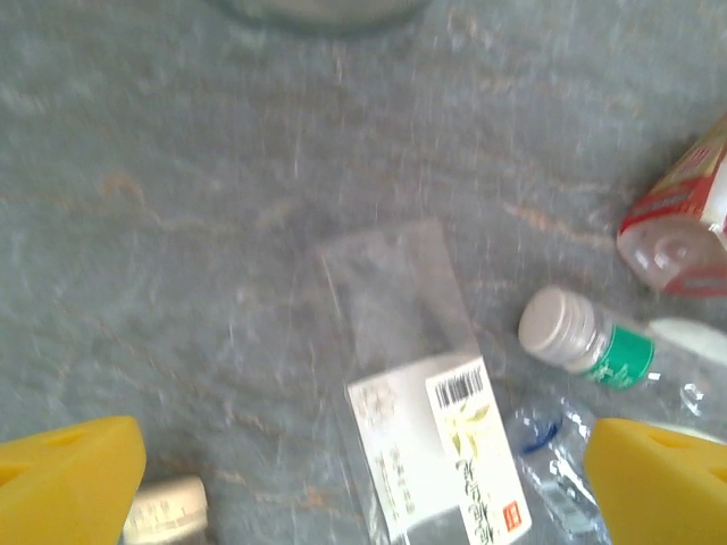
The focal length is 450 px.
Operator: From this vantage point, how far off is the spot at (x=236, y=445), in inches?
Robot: Depth: 8.4in.
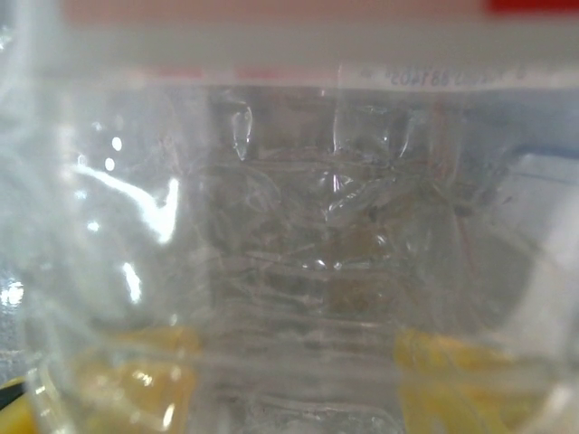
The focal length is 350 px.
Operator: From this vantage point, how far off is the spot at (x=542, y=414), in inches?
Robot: Depth: 2.3in.
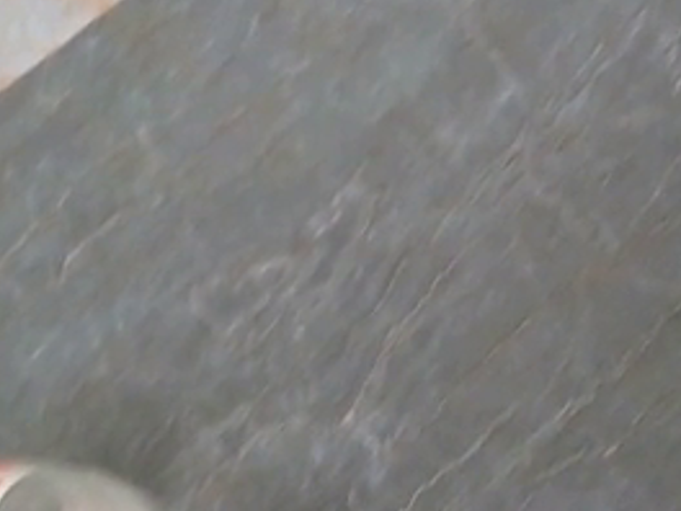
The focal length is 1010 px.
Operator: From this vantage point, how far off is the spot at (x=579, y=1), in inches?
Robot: Depth: 13.1in.
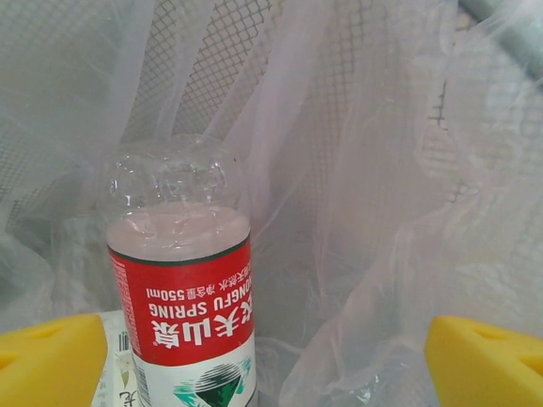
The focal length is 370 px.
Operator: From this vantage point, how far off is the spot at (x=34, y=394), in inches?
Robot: Depth: 2.6in.
